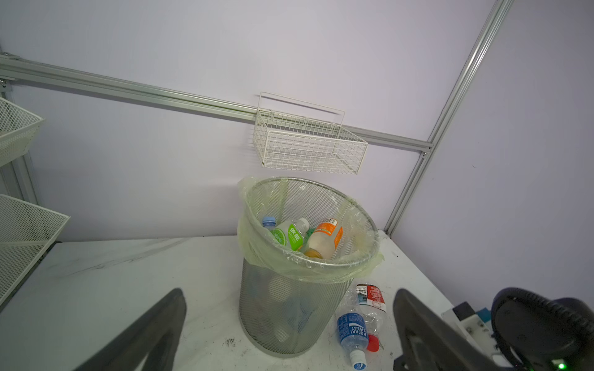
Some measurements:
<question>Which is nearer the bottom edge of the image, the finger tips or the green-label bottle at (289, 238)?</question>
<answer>The finger tips</answer>
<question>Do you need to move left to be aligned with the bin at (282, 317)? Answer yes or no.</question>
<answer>Yes</answer>
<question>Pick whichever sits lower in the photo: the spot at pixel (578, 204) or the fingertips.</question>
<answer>The fingertips</answer>
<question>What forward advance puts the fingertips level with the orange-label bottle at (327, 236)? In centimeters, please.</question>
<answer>About 27 cm</answer>
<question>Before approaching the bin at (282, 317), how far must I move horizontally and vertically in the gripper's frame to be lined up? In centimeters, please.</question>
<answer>Left: 2 cm, down: 30 cm</answer>
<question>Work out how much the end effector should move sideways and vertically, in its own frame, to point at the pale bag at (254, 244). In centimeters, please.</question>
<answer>Left: 6 cm, down: 15 cm</answer>
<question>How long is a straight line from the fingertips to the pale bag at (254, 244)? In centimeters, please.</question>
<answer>About 25 cm</answer>
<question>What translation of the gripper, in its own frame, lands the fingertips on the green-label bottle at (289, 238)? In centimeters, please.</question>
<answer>Left: 1 cm, down: 19 cm, forward: 26 cm</answer>
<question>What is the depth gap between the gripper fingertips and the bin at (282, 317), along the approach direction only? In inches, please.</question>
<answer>About 7 in</answer>
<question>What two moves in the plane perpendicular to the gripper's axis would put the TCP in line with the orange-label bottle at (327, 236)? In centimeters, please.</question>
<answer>Right: 7 cm, down: 20 cm</answer>
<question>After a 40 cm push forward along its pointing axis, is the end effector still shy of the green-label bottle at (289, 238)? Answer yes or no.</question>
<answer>No</answer>
